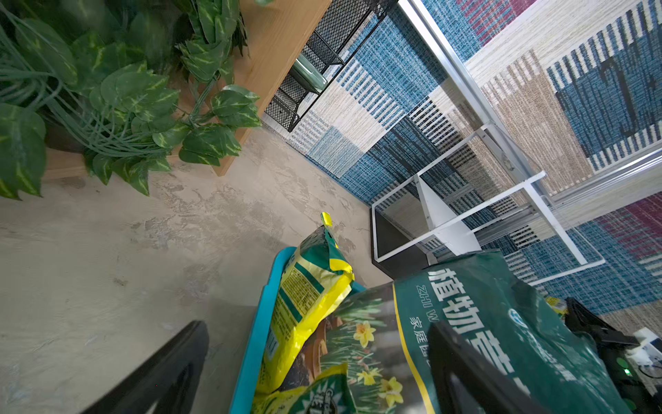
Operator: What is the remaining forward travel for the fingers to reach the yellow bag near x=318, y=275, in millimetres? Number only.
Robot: 113
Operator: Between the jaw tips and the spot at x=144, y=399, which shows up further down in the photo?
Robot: The spot at x=144, y=399.
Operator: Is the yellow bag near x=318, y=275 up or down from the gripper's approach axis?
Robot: down
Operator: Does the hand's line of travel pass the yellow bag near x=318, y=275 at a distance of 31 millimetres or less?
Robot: No.
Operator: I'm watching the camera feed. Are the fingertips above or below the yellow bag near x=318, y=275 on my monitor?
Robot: Below.
